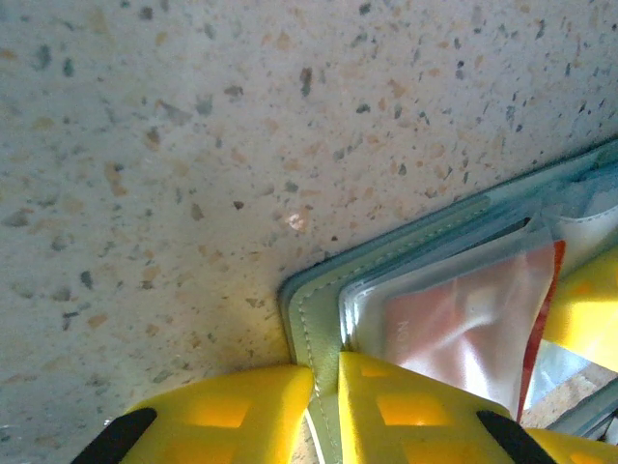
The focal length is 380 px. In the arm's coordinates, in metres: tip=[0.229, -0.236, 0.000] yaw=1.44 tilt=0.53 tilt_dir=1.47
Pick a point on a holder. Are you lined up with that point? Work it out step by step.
Holder: pixel (311, 320)
Spot straight below the gripper: (314, 369)
Error right in the image ≈ -0.004 m
Error up in the image ≈ 0.021 m
Image right, in the arm's axes = (cos(yaw), sin(yaw)) = (cos(1.44), sin(1.44)) = (0.130, 0.991)
Image up, in the arm's axes = (-sin(yaw), cos(yaw)) = (-0.991, 0.130)
Move = error right × image right + error up × image up = -0.004 × (0.130, 0.991) + 0.021 × (-0.991, 0.130) = (-0.021, -0.001) m
Goal = tip + move = (0.229, -0.236) + (-0.021, -0.001) = (0.208, -0.237) m
Distance to move = √((-0.021)² + (-0.001)²) = 0.021 m
Lined up (within 0.02 m)? 0.021 ≥ 0.02, so no
